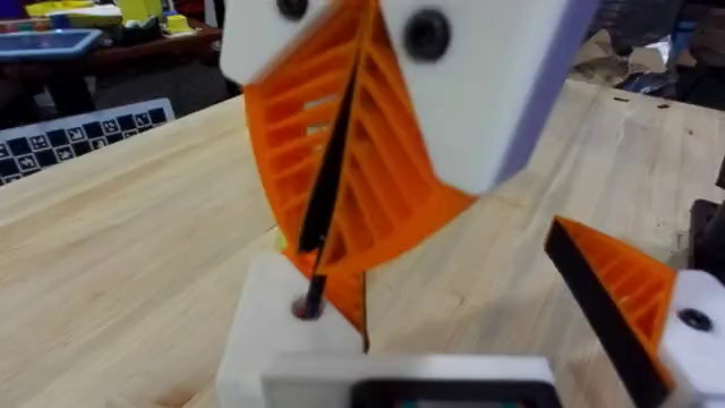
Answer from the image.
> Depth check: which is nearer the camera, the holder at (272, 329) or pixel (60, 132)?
the holder at (272, 329)
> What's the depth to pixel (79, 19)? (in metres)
~1.328 m
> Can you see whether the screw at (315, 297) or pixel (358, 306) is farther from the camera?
pixel (358, 306)
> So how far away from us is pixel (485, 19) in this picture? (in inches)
~3.4 in
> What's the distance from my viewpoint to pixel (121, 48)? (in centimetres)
~132.1 cm
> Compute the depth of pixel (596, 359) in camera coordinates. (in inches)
~13.1 in
